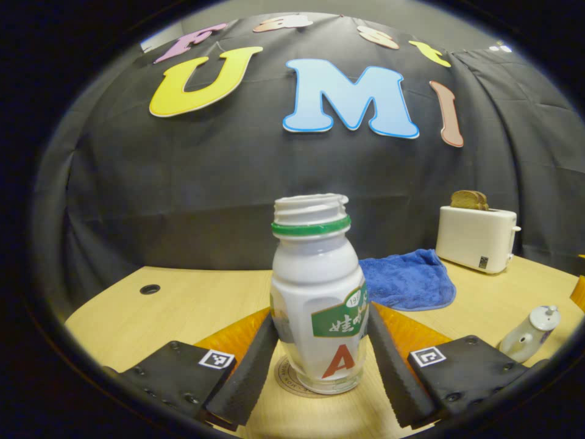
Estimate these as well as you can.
- Would you say the surface at (198, 109) lies more than 60 cm from where the camera is?
- no
- Quick one: depth of the surface at (436, 324), in centimeters?
- 18.6 cm
- Estimate, in the real 3D scene, the distance from the surface at (198, 109) to the surface at (336, 267). Measure in centimeters.
- 55.3 cm
- how far away is the surface at (317, 305) from the camera in this shot
Measure in centimeters.
- 8.7 cm
